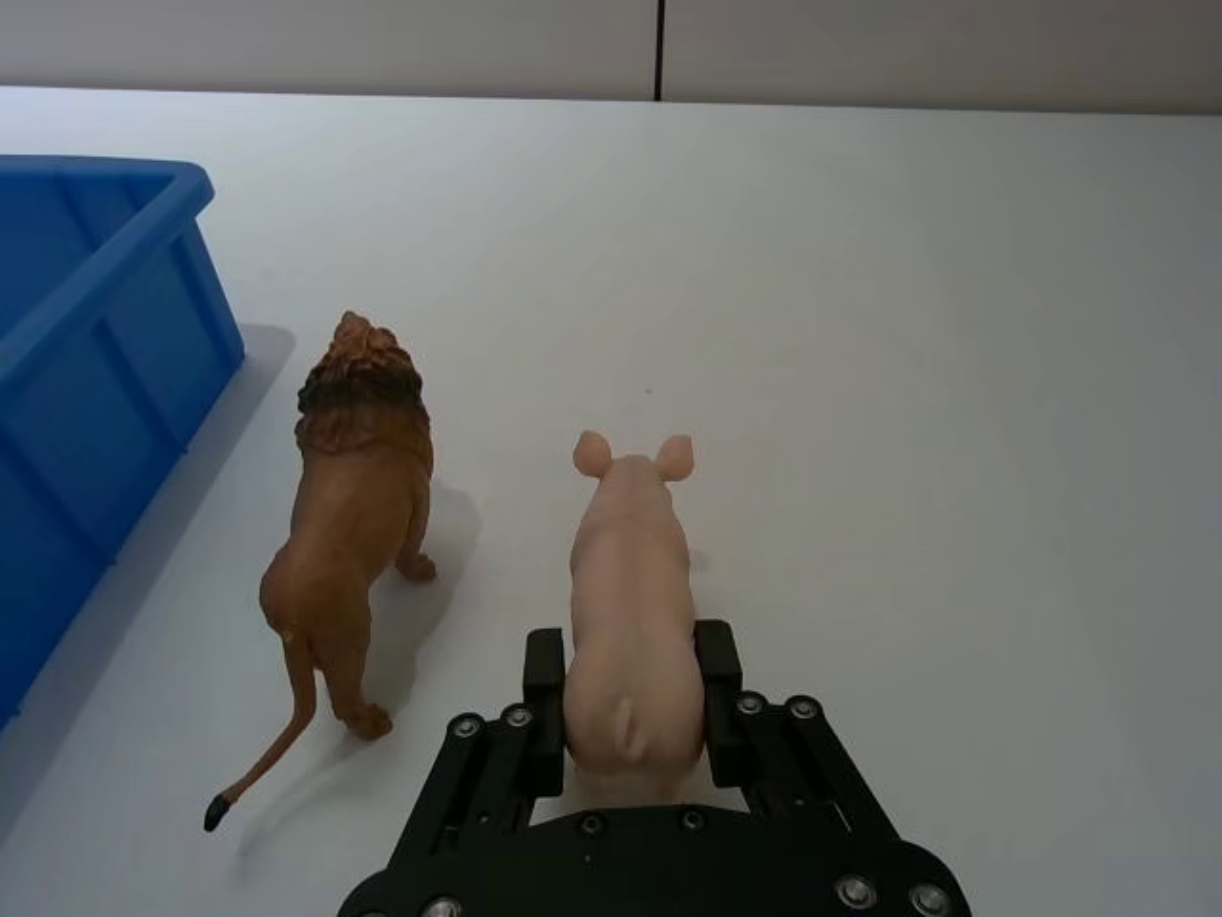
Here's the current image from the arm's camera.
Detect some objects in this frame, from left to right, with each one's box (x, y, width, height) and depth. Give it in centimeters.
blue plastic bin: [0, 157, 242, 569], 22.0 cm
brown lion figurine: [204, 311, 231, 520], 18.9 cm

